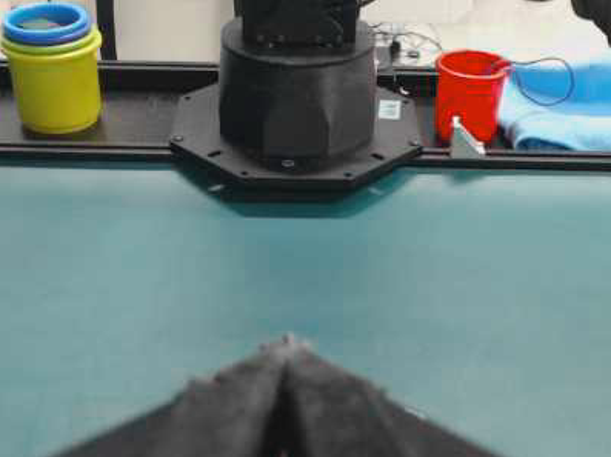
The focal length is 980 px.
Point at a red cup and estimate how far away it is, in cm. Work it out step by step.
Location: (471, 88)
Opposite edges: (436, 94), (499, 99)
Size in pixels = √((499 - 436)² + (99 - 94)²) = 63 px
True size ≈ 5.5 cm
Depth = focal length × true size / size in pixels = 980 × 5.5 / 63 = 85.6 cm
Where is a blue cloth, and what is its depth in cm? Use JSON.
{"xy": [579, 106], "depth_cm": 92.4}
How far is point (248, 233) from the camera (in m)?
0.747
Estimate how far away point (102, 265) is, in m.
0.702
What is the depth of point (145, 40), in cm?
239.0
